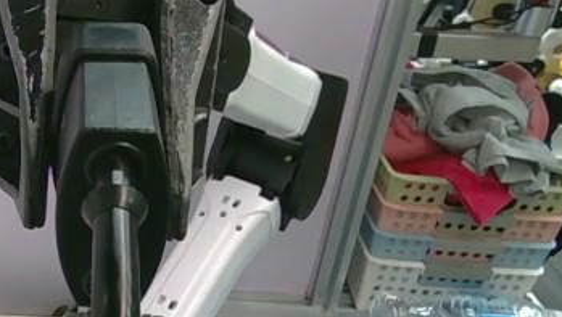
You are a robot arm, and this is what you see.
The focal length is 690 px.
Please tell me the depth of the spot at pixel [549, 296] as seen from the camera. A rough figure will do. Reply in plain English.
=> Roughly 2525 mm from the viewpoint.
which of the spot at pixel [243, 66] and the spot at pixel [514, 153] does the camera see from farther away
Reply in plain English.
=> I'd go with the spot at pixel [514, 153].
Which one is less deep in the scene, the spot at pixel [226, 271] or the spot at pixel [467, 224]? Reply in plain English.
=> The spot at pixel [226, 271] is nearer.
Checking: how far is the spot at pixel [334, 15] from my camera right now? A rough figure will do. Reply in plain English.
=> The camera is 730 mm from the spot at pixel [334, 15].
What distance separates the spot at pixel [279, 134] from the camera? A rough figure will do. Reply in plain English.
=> Roughly 554 mm.
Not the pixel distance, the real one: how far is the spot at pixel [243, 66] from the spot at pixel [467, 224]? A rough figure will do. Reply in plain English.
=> approx 489 mm
